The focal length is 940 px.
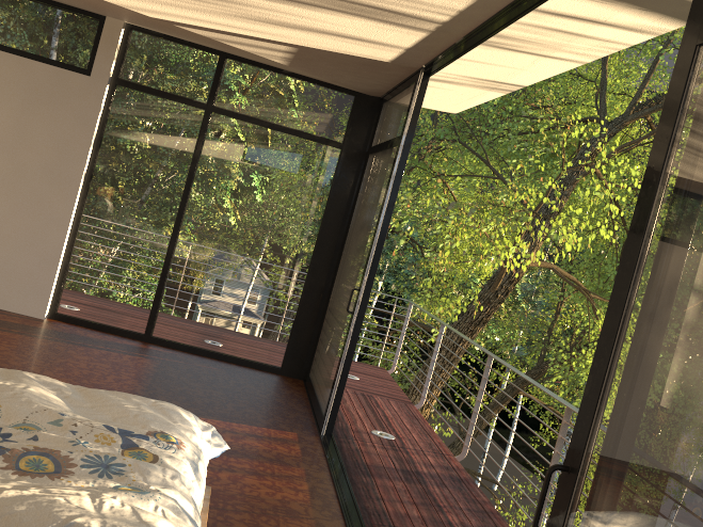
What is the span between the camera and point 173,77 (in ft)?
25.6

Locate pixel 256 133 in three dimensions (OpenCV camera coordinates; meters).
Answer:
(-0.79, -1.08, 7.90)

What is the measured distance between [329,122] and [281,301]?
1.57m

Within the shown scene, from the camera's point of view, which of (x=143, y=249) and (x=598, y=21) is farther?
(x=143, y=249)

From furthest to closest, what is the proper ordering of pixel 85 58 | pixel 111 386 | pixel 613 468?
pixel 85 58, pixel 111 386, pixel 613 468

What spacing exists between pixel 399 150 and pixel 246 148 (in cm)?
213

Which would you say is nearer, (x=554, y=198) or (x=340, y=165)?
(x=340, y=165)

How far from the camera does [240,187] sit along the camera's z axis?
25.9ft

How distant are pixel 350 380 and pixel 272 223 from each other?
1.71 m

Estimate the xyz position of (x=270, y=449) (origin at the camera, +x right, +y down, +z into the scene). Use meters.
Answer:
(-0.47, 1.09, 5.55)

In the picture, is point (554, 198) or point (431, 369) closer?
point (431, 369)

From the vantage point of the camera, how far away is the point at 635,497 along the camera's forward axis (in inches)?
71.0

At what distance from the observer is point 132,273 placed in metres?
7.87

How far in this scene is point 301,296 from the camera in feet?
26.3

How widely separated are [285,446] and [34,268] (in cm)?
308

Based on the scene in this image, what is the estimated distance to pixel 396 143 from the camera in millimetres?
6305

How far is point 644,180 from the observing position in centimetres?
213

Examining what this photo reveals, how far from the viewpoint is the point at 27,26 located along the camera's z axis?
25.0 feet

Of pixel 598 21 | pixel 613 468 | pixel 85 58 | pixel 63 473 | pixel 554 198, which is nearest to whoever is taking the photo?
pixel 613 468

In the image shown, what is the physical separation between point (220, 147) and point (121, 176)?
83cm

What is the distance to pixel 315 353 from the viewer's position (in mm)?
7760

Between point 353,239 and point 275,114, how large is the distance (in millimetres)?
1385

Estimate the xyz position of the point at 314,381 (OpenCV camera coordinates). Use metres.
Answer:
(-0.29, 0.92, 7.37)
